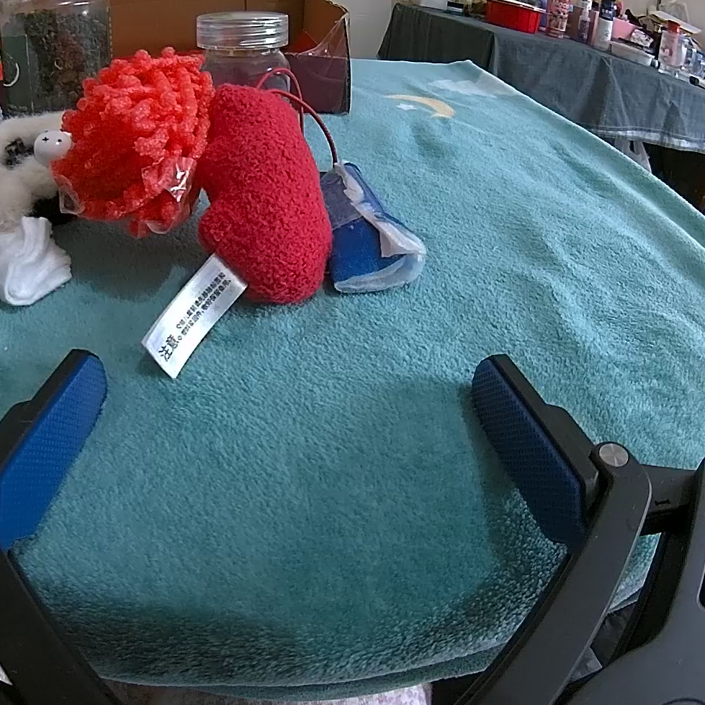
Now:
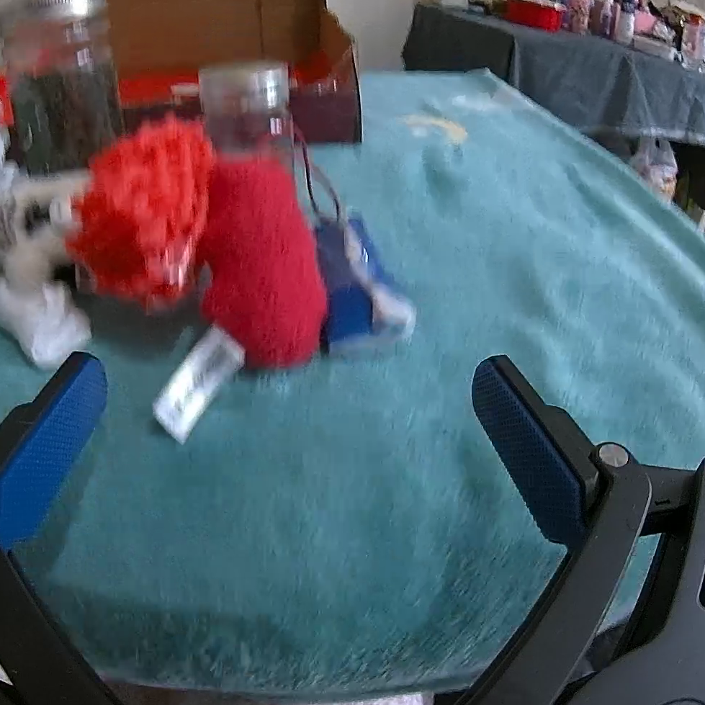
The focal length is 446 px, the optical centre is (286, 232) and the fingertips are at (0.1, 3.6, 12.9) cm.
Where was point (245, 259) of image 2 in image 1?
[248, 183]
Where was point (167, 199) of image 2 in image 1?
[171, 108]
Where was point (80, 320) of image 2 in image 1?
[60, 259]
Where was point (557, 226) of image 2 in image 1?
[551, 191]
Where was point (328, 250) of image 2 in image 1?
[327, 192]
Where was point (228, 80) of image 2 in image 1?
[227, 25]
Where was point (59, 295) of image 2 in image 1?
[39, 228]
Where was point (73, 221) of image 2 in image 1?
[62, 142]
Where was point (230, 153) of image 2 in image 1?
[231, 85]
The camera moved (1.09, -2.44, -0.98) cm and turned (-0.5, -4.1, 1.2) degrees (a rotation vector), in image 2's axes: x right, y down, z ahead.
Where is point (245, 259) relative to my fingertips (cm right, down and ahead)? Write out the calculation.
Same point in image 1: (248, 183)
Lens distortion: small
Corrected for the turn = (248, 183) rotated by (0.5, 4.1, -1.2) degrees = (279, 180)
Parallax in y = 180 - 259 = -79 px
Pixels from centre = 180 - 232 = -52 px
Depth = (focal length * move down - pixels from centre * move ahead) / parallax = (446 * (-2.44) - (-52) * (-0.98)) / (-79) = (-1088.24 - 50.96) / (-79) = -1139.2 / (-79) = 14.4 cm
Right of the camera = (x - centre x) * depth / focal length = (245 - 286) * 14.4 / 446 = -1.3 cm
Down from the camera = (y - centre y) * depth / focal length = (259 - 232) * 14.4 / 446 = 0.9 cm
Offset = (right, down, depth) - fingertips = (-1.3, 0.9, 14.4) - (0.1, 3.6, 12.9) = (-1.4, -2.7, 1.5) cm
Between the fingers? no
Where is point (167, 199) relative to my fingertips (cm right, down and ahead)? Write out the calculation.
Same point in image 1: (171, 108)
Lens distortion: small
Corrected for the turn = (171, 108) rotated by (0.5, 4.1, -1.2) degrees = (202, 108)
Parallax in y = 108 - 199 = -91 px
Pixels from centre = 108 - 232 = -124 px
Depth = (focal length * move down - pixels from centre * move ahead) / parallax = (446 * (-2.44) - (-124) * (-0.98)) / (-91) = (-1088.24 - 121.52) / (-91) = -1209.76 / (-91) = 13.3 cm
Right of the camera: about -3.7 cm
Down from the camera: about -1.0 cm
Offset = (right, down, depth) - fingertips = (-3.7, -1.0, 13.3) - (0.1, 3.6, 12.9) = (-3.8, -4.6, 0.4) cm
Between the fingers? no
